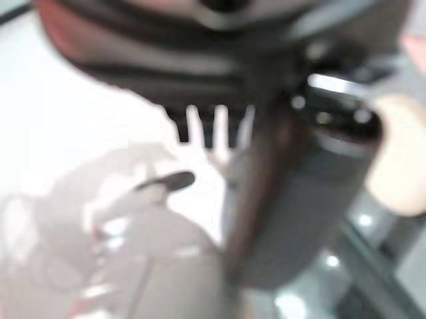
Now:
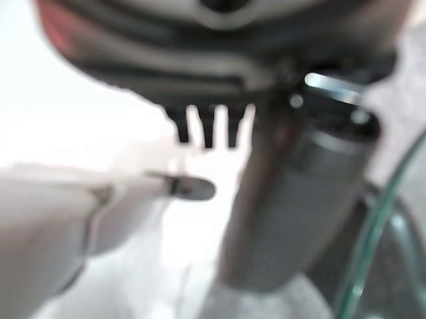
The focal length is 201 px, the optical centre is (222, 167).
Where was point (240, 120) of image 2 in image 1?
on the gripper
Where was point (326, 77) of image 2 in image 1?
on the gripper
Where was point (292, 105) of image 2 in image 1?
on the gripper
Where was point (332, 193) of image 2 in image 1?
on the gripper
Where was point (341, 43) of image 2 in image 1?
on the gripper
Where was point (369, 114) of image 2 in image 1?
on the gripper
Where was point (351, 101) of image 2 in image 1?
on the gripper
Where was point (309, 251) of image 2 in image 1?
on the gripper
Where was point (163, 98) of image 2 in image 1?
on the gripper
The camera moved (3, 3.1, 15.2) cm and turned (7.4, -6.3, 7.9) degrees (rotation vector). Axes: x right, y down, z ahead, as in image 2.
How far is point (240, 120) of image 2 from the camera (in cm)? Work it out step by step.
In image 1: it moves with the camera, so can't triangulate
Depth ≈ 14.6 cm
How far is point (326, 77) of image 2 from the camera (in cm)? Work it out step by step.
In image 1: it moves with the camera, so can't triangulate
Depth ≈ 5.4 cm
